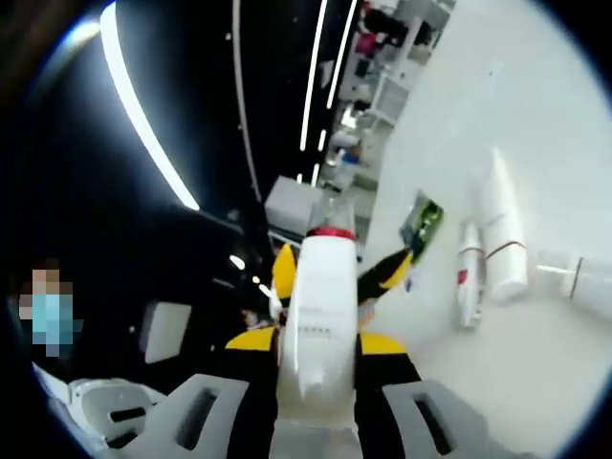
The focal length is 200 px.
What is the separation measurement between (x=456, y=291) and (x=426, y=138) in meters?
0.424

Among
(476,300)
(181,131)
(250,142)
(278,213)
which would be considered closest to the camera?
(476,300)

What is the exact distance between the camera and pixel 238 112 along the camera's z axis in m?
2.619

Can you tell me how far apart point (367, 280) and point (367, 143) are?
8.955 ft

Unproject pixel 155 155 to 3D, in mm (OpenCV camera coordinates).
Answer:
(-1455, -731, 1250)

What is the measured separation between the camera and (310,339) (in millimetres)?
85

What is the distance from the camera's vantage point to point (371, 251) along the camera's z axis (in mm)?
669

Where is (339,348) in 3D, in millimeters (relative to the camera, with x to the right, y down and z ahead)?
(10, 52, 84)

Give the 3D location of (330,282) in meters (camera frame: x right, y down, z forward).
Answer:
(0.006, 0.024, 0.103)

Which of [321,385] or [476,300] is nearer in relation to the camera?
[321,385]

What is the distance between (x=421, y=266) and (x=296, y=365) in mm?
298

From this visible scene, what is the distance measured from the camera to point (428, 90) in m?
0.463

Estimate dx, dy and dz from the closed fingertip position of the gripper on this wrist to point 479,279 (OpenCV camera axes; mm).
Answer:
(144, -14, 18)

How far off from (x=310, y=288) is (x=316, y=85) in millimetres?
4854

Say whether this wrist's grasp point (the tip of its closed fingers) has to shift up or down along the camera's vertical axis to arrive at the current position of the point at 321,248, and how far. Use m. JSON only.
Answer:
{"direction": "up", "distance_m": 0.049}

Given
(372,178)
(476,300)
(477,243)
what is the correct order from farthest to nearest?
1. (372,178)
2. (477,243)
3. (476,300)

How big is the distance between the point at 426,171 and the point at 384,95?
57.50 inches

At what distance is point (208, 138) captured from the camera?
2369mm

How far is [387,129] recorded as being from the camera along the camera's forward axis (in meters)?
2.260

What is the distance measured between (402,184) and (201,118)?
275.5 centimetres

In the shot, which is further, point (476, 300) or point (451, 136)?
point (451, 136)

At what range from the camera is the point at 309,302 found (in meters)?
0.096

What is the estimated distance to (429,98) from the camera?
0.452 m

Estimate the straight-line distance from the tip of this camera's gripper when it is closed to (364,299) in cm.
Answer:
9.0

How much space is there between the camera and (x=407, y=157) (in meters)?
0.570

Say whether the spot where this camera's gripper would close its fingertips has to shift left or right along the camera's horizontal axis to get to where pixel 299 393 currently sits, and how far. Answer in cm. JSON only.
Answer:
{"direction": "left", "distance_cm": 2.0}

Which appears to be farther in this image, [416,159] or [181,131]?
[181,131]
